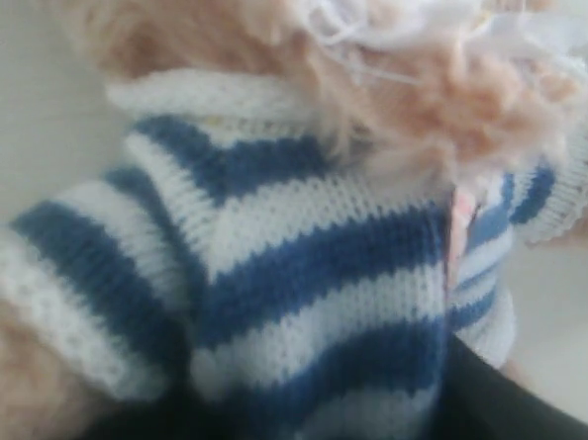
Distance from the fingertips to the teddy bear: 5.4 cm.
